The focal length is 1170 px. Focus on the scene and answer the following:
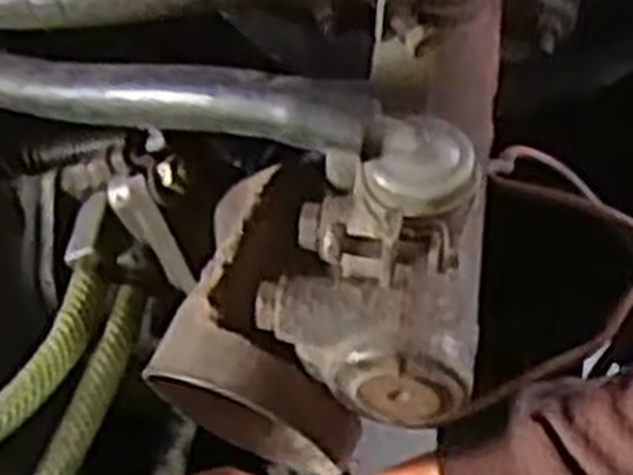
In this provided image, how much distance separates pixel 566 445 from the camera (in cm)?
32.6

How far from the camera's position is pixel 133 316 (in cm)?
37.5

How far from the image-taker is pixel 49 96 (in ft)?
1.140

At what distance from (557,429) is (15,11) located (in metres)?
0.199

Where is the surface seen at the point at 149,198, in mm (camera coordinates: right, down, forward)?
(-52, -12, 376)

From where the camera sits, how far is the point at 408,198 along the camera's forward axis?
298 millimetres

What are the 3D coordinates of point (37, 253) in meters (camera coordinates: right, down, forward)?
(-0.095, 0.006, 0.416)

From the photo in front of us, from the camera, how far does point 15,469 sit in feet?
1.317

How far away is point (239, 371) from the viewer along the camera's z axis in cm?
32.0

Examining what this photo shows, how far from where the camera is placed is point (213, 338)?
1.068 feet

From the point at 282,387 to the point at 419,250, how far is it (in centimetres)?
5.6

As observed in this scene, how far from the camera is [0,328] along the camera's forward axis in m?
0.450

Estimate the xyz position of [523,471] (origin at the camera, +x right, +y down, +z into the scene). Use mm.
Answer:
(59, 67, 329)

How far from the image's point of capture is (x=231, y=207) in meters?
0.369

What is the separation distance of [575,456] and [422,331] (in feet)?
0.206
